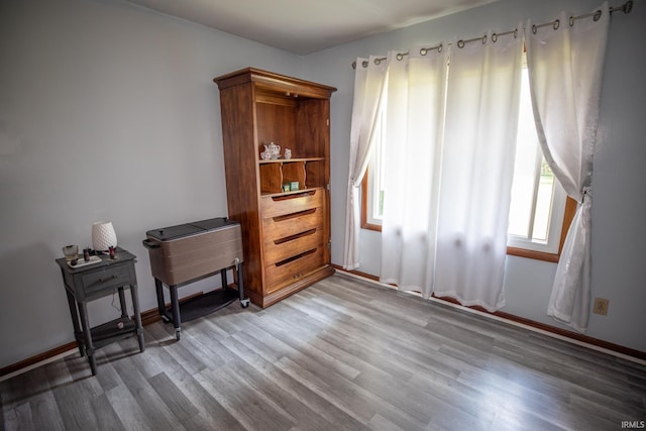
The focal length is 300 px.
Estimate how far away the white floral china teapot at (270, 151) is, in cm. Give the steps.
Edges: (260, 153), (280, 153)
Real size ≈ 19.4 cm
Apparent size = 280 − 260 = 20 px
Distance from the camera = focal length × real size ÷ apparent size = 300 × 19.4 ÷ 20 = 291.0 cm
